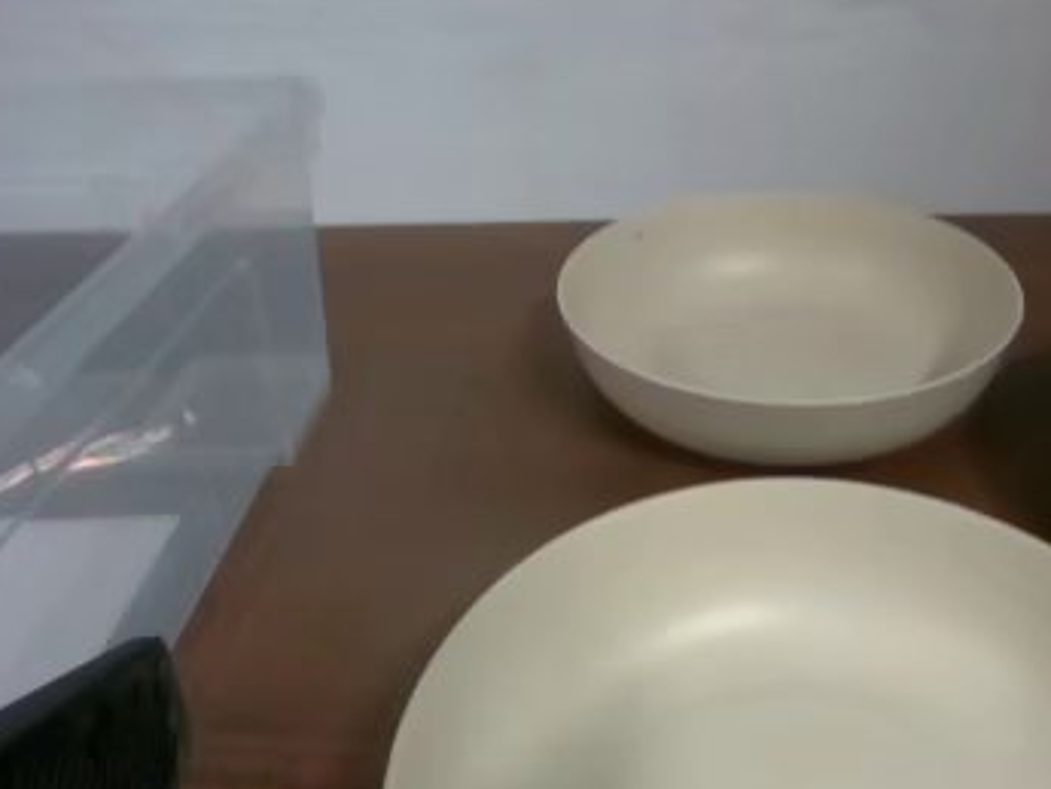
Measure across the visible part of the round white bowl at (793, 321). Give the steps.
Physical size ≈ 18.6 cm
Edge pixels: (571, 330), (1015, 330)
Size in pixels = 1015 - 571 = 444 px
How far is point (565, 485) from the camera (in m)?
0.394
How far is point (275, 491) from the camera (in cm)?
39.4
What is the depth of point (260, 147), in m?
0.357
